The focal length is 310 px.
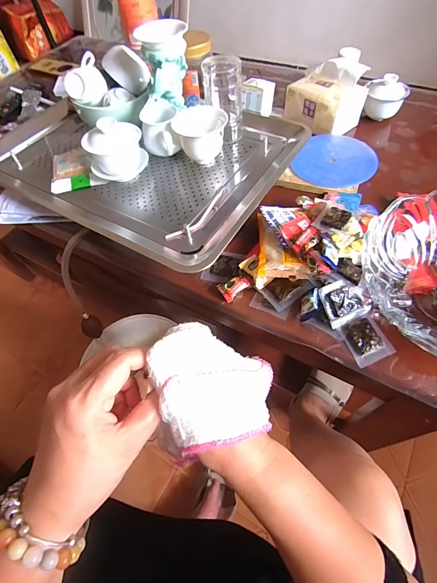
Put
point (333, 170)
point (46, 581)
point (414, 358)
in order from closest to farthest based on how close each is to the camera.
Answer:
point (46, 581), point (414, 358), point (333, 170)

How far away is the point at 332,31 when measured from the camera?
2016mm

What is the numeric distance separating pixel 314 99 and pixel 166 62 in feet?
0.996

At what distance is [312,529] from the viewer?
0.219m

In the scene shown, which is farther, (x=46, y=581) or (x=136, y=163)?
(x=136, y=163)

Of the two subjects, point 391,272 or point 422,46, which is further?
point 422,46

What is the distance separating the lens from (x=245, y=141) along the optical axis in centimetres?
59.4

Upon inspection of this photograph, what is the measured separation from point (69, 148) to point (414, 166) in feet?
2.225

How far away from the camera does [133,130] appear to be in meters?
0.504

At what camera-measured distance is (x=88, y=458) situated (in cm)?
19.5

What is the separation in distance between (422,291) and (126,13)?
0.776 metres

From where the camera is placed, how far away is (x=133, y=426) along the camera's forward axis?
219mm

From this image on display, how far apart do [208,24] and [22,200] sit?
7.004 ft

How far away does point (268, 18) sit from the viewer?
201.3cm

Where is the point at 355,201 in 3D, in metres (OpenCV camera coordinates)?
(0.229, -0.151, 0.513)

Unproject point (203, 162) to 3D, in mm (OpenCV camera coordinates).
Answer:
(-27, -232, 551)

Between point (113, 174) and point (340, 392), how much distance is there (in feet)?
2.065

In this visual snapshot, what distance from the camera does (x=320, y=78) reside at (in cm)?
62.8

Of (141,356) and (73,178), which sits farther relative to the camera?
(73,178)

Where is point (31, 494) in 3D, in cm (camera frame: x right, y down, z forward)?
(-12.0, 13.0, 19.6)

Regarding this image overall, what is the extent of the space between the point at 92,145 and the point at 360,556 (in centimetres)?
59.9

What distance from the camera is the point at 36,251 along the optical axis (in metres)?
1.139

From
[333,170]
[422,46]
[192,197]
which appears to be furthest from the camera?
[422,46]
